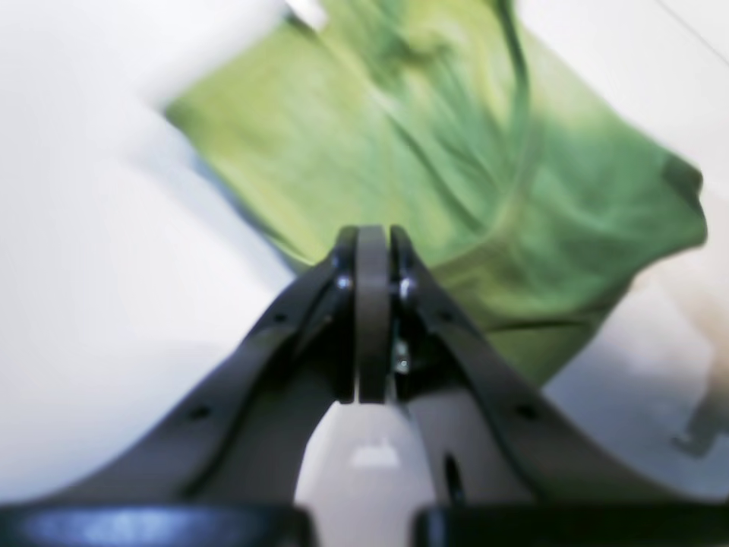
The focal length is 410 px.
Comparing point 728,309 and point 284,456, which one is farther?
point 728,309

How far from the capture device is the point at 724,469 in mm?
213

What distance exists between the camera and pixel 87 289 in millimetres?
219

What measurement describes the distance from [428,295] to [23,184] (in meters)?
0.244

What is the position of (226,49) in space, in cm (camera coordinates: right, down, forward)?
(-7.7, -12.5, 23.1)

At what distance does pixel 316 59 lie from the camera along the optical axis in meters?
0.230

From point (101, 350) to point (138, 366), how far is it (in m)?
0.022

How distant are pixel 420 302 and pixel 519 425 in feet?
0.115

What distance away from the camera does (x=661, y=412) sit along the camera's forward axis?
0.216 meters

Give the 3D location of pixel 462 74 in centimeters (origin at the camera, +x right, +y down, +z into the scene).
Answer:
(5.4, -11.0, 22.8)

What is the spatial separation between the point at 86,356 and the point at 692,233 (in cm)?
33.3

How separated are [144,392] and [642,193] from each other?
0.947ft

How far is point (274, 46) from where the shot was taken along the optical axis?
23.1cm

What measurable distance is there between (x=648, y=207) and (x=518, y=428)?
220 mm

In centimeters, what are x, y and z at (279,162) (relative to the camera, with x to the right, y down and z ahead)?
(-4.6, -6.0, 22.5)

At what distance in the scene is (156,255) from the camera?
22.1cm

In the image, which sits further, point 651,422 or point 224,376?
point 651,422

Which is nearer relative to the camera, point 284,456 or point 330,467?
point 284,456

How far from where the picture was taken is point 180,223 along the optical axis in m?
0.222

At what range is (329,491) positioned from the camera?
0.208 metres

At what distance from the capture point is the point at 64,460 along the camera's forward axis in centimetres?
21.1
